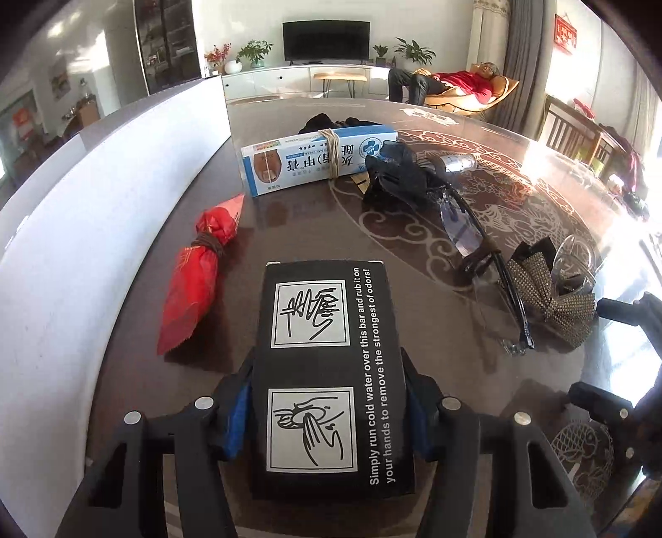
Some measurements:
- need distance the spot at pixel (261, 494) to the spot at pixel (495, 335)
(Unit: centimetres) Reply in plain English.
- The spot at pixel (495, 335) lies at a distance from the spot at pixel (261, 494) of about 15.6 cm.
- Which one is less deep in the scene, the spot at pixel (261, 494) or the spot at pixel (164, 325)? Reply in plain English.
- Of the spot at pixel (261, 494) and the spot at pixel (164, 325), nearest the camera position is the spot at pixel (261, 494).
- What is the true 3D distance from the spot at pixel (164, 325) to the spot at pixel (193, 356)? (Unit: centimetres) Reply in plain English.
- The Euclidean distance from the spot at pixel (164, 325) to the spot at pixel (193, 356) measures 2.5 cm.
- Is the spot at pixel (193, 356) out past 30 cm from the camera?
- no
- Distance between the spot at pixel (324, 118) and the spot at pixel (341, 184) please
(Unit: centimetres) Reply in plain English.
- The actual distance between the spot at pixel (324, 118) and the spot at pixel (341, 184) is close to 8.4 cm.
